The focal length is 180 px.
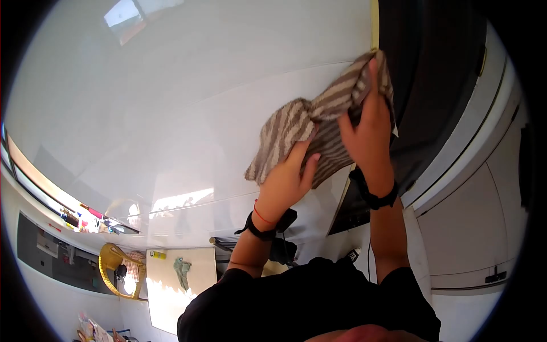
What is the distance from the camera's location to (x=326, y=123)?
0.276 meters

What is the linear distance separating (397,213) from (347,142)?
17.6 cm

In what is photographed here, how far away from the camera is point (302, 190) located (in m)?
0.279

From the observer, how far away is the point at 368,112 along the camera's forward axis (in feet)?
0.646

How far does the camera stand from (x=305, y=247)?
144.1cm

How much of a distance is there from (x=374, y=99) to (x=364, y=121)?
1.38 inches

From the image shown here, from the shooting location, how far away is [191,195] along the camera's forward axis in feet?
4.811

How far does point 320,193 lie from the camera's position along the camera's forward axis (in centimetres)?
146.1

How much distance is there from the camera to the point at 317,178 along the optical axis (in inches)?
15.80

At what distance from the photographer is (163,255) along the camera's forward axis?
3.676 ft

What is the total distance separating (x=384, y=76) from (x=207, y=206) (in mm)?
1383

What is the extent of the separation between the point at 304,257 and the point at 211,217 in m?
0.886

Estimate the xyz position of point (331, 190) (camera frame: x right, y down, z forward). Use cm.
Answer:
(53.8, 18.3, 139.0)

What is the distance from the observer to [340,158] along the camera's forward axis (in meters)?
0.367

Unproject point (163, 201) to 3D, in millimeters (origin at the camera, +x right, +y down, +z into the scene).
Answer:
(-922, 295, 1338)

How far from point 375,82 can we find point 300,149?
144mm

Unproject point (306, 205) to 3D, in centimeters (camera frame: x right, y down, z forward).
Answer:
(34.6, 32.4, 147.6)
